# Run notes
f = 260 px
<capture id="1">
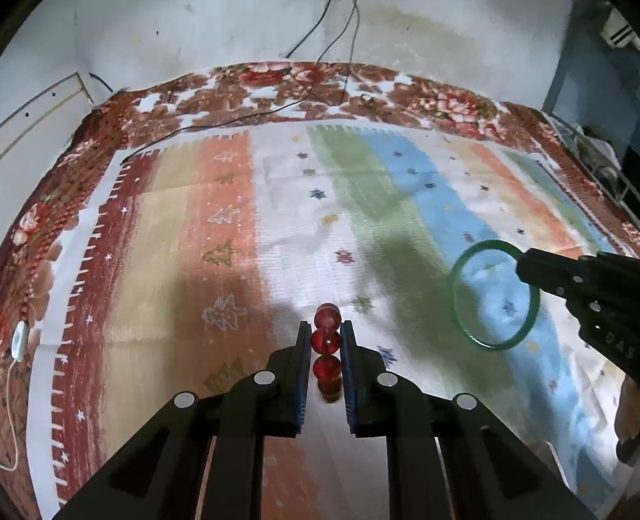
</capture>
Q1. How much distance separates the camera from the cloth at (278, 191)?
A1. 34.9cm

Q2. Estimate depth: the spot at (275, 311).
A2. 23.4cm

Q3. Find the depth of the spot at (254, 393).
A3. 6.6cm

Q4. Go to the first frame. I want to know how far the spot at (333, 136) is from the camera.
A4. 47.5cm

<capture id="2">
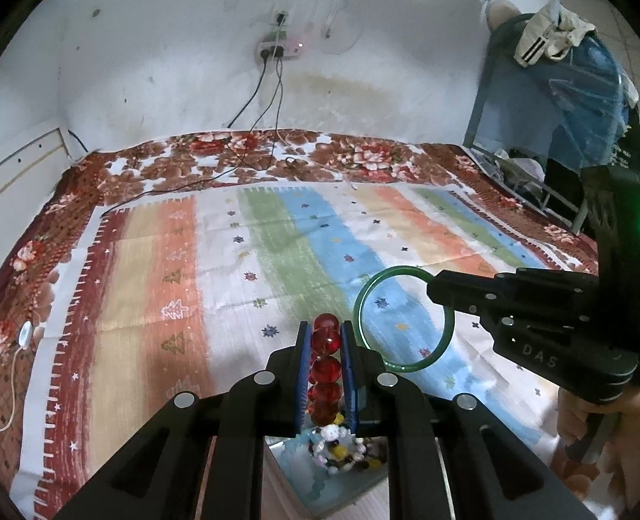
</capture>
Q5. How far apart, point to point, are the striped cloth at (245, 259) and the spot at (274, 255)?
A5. 5.5cm

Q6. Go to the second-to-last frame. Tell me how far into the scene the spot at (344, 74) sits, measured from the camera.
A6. 70.1cm

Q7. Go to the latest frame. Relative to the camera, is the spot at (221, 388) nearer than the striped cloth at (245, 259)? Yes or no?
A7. yes

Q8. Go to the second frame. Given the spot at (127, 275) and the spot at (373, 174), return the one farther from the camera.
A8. the spot at (373, 174)

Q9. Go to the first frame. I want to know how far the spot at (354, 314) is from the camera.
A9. 24.1cm

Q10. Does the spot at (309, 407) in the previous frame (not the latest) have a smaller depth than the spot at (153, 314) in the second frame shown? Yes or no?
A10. yes

